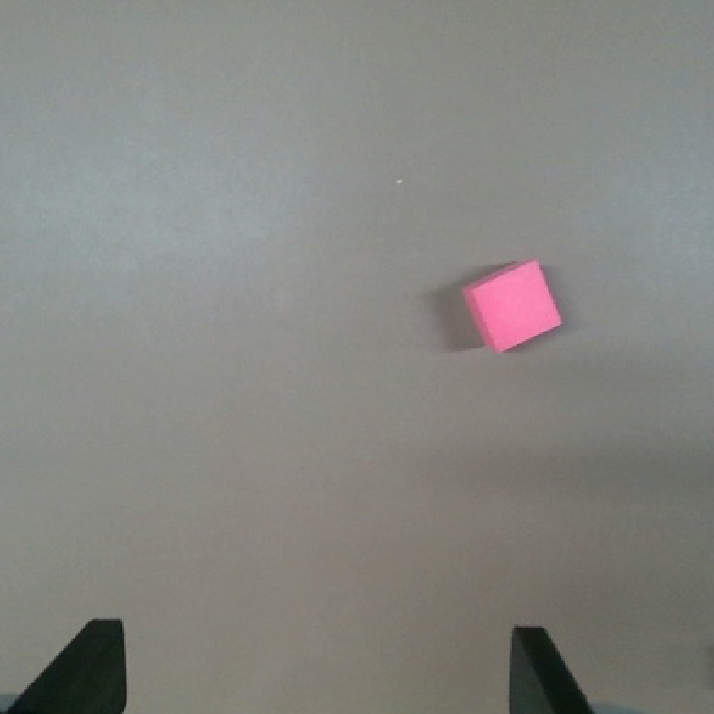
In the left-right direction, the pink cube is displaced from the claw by 14 cm to the right.
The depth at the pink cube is 56 cm.
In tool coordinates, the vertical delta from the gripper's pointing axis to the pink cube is 12 cm up.
